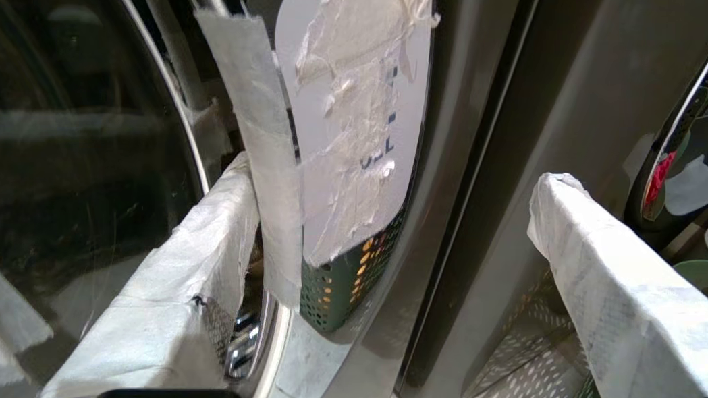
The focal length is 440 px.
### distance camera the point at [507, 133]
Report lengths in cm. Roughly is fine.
24 centimetres

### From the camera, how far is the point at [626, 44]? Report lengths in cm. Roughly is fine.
21 centimetres

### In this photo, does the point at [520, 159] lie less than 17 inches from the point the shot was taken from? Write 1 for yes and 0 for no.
1

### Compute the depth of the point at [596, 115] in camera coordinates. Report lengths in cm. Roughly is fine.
24 centimetres

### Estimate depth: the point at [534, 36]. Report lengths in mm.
197 millimetres

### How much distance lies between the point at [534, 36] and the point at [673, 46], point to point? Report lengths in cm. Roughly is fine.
9 centimetres

